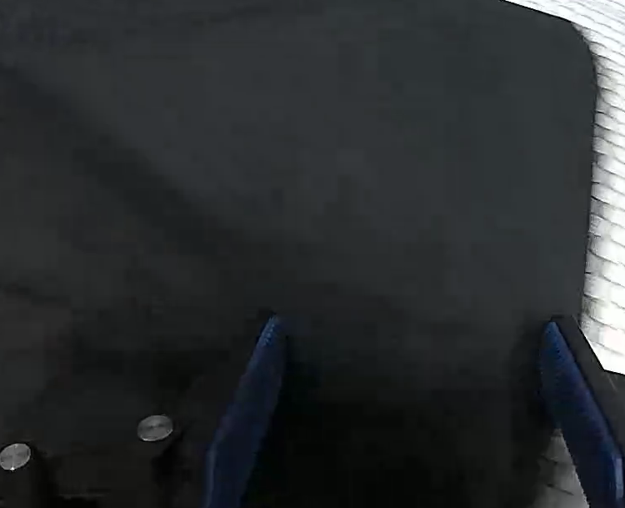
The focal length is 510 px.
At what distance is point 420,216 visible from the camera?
0.144m

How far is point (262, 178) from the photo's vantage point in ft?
0.479

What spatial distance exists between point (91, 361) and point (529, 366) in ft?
0.373

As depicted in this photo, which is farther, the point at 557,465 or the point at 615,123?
the point at 615,123

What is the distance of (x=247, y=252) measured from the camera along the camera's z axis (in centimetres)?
13.6

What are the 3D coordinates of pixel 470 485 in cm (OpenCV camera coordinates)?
(3.6, 5.8, 11.3)

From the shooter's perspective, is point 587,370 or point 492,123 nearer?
point 587,370

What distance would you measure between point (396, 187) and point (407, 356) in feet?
0.164

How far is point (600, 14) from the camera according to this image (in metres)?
0.211

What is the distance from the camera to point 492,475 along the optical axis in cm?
11.4

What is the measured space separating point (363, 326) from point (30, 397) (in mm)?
89

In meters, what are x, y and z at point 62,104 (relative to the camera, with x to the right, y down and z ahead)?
(-0.086, -0.047, 0.154)

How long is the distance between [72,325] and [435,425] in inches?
3.73

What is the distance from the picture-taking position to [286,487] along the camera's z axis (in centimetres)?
11.1

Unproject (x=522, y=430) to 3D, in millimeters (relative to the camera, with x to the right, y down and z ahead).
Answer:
(52, 47, 119)

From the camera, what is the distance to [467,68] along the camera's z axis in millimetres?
172

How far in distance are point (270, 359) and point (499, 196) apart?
86mm

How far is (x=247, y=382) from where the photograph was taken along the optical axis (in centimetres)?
9.6

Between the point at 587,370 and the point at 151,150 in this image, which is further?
the point at 151,150

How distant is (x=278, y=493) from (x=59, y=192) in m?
0.102

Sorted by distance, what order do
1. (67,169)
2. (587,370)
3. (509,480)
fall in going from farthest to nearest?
(67,169) > (509,480) > (587,370)

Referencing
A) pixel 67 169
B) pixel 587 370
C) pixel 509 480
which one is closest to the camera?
pixel 587 370

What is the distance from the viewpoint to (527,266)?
140 millimetres
